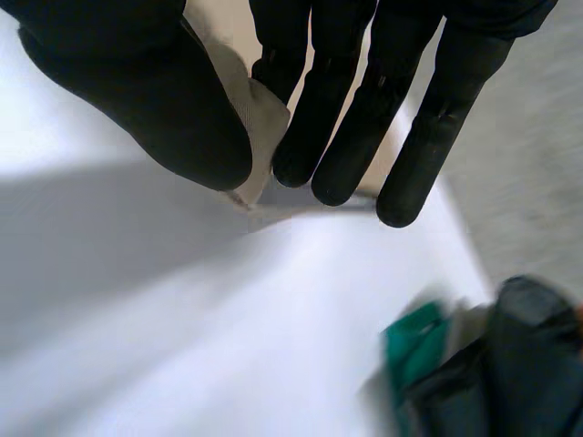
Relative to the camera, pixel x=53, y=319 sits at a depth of 16.1 cm.
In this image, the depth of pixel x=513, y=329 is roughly 25.5 cm.
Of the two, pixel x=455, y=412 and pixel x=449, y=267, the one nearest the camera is pixel x=455, y=412.
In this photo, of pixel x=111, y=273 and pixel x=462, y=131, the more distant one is pixel x=462, y=131.
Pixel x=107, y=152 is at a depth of 20.6 cm.
